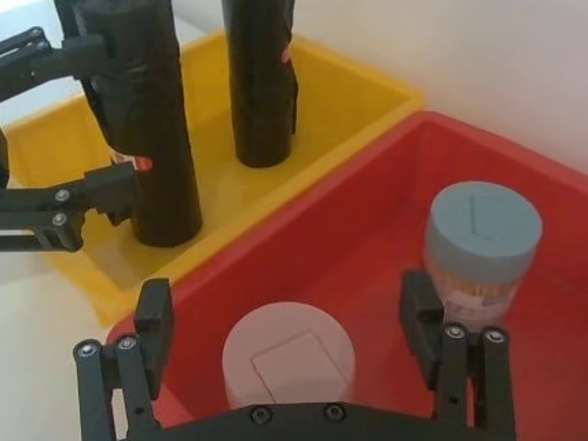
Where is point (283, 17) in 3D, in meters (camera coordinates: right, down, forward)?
(-0.006, -0.124, 0.322)

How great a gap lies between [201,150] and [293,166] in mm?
77

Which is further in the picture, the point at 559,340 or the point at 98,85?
the point at 559,340

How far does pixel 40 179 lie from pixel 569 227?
0.334 m

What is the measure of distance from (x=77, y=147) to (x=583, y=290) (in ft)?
1.102

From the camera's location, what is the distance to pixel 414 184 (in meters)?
0.361

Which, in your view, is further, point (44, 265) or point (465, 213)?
point (44, 265)

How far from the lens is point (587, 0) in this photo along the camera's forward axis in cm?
29.4

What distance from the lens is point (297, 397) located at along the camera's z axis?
0.628ft

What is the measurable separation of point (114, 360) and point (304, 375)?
0.076 meters

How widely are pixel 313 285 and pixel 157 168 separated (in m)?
0.113

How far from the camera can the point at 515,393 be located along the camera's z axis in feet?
0.923

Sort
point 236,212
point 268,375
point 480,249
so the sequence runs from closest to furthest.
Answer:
point 268,375 < point 480,249 < point 236,212

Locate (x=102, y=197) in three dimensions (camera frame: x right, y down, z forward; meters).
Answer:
(-0.068, -0.008, 0.189)

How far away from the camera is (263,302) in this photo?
28.8 centimetres

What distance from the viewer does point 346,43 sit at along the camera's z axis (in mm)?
444

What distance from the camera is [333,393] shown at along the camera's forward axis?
19.2 cm

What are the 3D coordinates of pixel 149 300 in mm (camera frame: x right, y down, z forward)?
(-43, 24, 159)

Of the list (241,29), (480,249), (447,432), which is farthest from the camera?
(241,29)

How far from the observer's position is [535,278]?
1.078ft

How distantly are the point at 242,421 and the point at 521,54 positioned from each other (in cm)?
30.9

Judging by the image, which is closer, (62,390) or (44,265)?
(62,390)

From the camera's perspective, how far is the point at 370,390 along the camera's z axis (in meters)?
0.282
